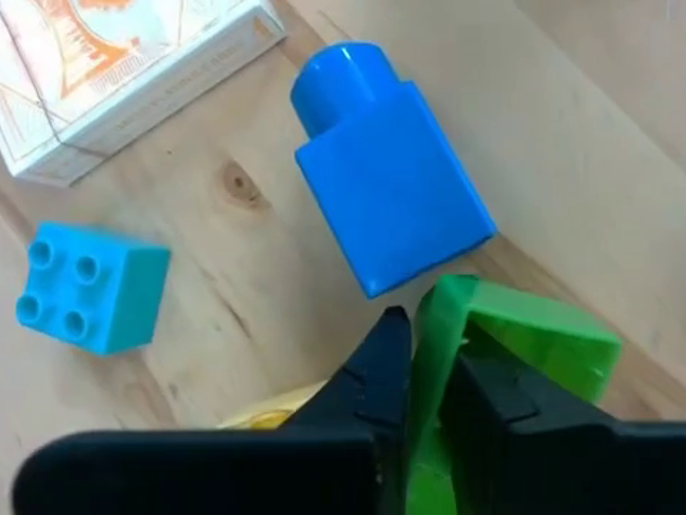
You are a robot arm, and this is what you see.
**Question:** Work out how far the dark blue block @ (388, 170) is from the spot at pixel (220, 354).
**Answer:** 8.3 cm

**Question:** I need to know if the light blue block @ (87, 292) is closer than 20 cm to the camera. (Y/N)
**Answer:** Y

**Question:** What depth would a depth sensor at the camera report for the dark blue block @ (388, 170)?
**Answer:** 10.0 cm

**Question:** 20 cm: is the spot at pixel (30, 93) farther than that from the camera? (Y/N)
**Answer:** N

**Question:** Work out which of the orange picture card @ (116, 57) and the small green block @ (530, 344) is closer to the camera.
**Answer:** The small green block

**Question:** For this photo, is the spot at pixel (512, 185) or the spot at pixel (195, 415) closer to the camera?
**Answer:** The spot at pixel (512, 185)

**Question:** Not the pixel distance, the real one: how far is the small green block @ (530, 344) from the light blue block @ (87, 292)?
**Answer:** 11.9 cm

